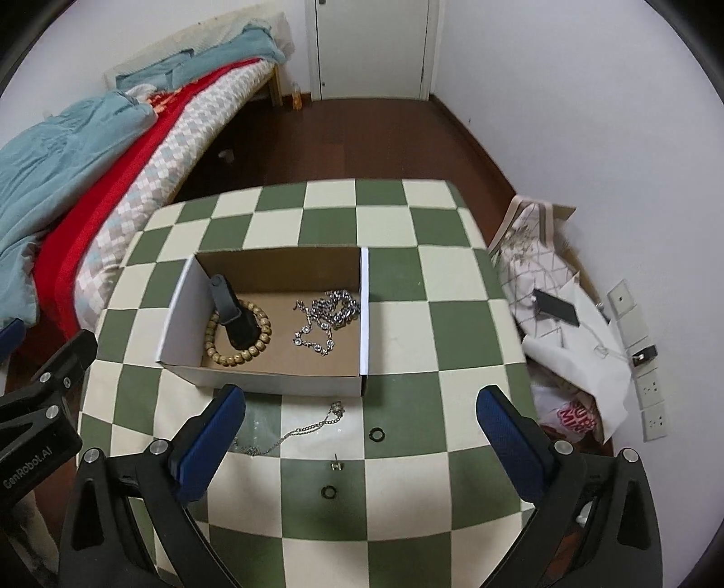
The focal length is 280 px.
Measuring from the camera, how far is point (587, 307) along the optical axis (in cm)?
57.6

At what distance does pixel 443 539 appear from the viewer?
17.8cm

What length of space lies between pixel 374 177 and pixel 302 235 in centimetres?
93.6

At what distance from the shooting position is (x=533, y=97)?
688 mm

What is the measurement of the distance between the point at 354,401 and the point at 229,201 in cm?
36.0

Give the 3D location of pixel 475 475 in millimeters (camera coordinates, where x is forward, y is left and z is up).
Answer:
(209, -107, -155)

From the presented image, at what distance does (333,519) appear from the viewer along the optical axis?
19.2cm

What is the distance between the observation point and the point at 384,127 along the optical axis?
1.440 meters

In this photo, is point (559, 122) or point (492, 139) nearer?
point (559, 122)

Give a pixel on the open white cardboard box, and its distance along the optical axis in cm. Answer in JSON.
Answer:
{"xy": [272, 378], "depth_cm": 19.4}

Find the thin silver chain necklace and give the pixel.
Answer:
[299, 432]

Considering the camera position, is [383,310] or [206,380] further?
[383,310]

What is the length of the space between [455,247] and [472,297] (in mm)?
77

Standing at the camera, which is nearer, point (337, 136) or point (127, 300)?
point (127, 300)

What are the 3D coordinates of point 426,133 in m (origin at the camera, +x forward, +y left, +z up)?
(1.421, -0.399, 1.053)

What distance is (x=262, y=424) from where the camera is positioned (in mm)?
234

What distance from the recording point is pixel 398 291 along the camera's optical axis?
0.308 m

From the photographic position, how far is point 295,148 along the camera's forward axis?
1305 mm

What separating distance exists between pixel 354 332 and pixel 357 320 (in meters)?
0.013
